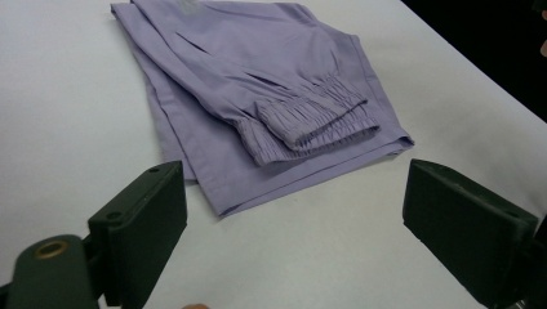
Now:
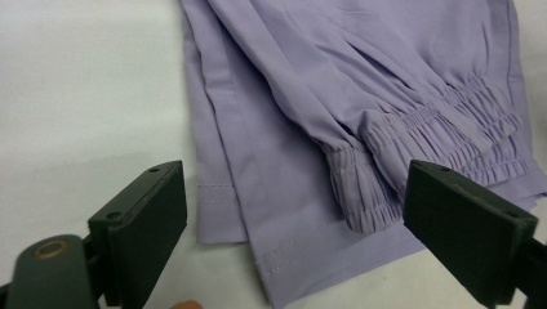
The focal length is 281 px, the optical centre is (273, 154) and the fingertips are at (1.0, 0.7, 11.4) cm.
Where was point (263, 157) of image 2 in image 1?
[199, 135]
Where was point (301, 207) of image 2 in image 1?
[227, 159]
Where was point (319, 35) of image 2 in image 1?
[225, 71]
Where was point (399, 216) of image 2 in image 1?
[289, 155]
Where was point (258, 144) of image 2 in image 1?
[196, 129]
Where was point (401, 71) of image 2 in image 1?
[280, 81]
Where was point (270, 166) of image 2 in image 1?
[204, 139]
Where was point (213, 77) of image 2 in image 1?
[164, 100]
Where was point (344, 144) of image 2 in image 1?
[243, 118]
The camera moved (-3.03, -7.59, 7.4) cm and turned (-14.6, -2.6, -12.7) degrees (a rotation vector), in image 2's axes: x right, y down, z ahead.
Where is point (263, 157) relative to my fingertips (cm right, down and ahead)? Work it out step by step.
Same point in image 1: (199, 135)
Lens distortion: small
Corrected for the turn = (199, 135) rotated by (14.6, 2.6, 12.7) degrees = (223, 46)
Shift in y = 46 − 157 = -111 px
Pixels from centre = 46 − 154 = -108 px
Depth = (focal length × move down − pixels from centre × move ahead) ÷ shift = (281 × (-7.59) − (-108) × 7.4) ÷ (-111) = (-2132.79 − (-799.2)) ÷ (-111) = -1333.59 ÷ (-111) = 12.0 cm
Right of the camera = (x − centre x) × depth ÷ focal length = (263 − 273) × 12.0 ÷ 281 = -0.4 cm
Down from the camera = (y − centre y) × depth ÷ focal length = (157 − 154) × 12.0 ÷ 281 = 0.1 cm
Offset = (right, down, depth) − fingertips = (-0.4, 0.1, 12.0) − (1.0, 0.7, 11.4) = (-1.4, -0.6, 0.6) cm
Between the fingers? maybe
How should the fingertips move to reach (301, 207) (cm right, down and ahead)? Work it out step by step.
Same point in image 1: (227, 159)
Lens distortion: small
Corrected for the turn = (227, 159) rotated by (14.6, 2.6, 12.7) degrees = (247, 78)
Shift in y = 78 − 207 = -129 px
Pixels from centre = 78 − 154 = -76 px
Depth = (focal length × move down − pixels from centre × move ahead) ÷ shift = (281 × (-7.59) − (-76) × 7.4) ÷ (-129) = (-2132.79 − (-562.4)) ÷ (-129) = -1570.39 ÷ (-129) = 12.2 cm
Right of the camera = (x − centre x) × depth ÷ focal length = (301 − 273) × 12.2 ÷ 281 = 1.2 cm
Down from the camera = (y − centre y) × depth ÷ focal length = (207 − 154) × 12.2 ÷ 281 = 2.3 cm
Offset = (right, down, depth) − fingertips = (1.2, 2.3, 12.2) − (1.0, 0.7, 11.4) = (0.2, 1.6, 0.8) cm
Between the fingers? maybe
